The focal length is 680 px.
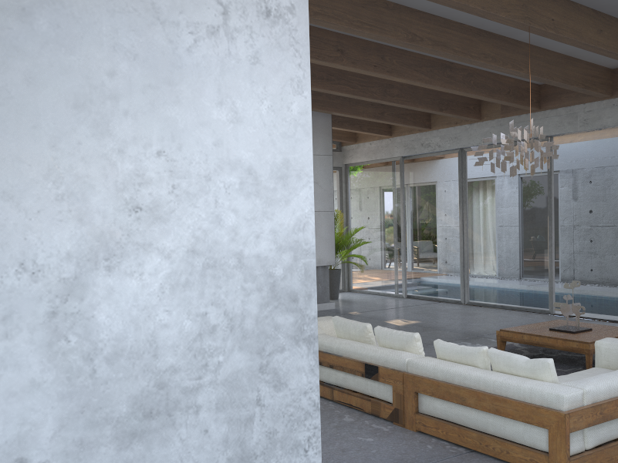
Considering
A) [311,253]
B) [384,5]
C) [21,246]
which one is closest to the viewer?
[21,246]

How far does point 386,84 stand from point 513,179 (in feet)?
8.72

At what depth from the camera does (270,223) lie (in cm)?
178

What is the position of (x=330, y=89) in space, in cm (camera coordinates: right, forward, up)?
(30, 972, 200)

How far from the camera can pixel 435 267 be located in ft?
41.5

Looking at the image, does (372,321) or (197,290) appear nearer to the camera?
(197,290)

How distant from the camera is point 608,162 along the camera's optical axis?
14.2 meters

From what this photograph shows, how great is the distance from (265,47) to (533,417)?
10.4 feet

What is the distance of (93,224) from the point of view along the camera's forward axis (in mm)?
1528

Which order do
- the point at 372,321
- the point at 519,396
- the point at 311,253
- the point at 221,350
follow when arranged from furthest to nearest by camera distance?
the point at 372,321, the point at 519,396, the point at 311,253, the point at 221,350

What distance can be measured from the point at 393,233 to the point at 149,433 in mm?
12046

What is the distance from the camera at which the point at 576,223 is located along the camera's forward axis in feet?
48.8

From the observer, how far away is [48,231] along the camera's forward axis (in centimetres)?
147

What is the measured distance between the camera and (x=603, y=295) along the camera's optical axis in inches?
522

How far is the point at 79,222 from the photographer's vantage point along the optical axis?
151cm

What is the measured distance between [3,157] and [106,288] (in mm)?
354

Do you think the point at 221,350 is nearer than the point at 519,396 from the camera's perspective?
Yes

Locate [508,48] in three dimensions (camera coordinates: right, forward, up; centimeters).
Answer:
(239, 830, 219)

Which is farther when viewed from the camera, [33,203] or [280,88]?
[280,88]

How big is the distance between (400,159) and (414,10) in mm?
5884

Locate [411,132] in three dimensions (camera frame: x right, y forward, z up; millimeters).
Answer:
(1911, 12836, 1850)

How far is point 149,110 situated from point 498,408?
3.43m

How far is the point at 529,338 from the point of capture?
22.7ft
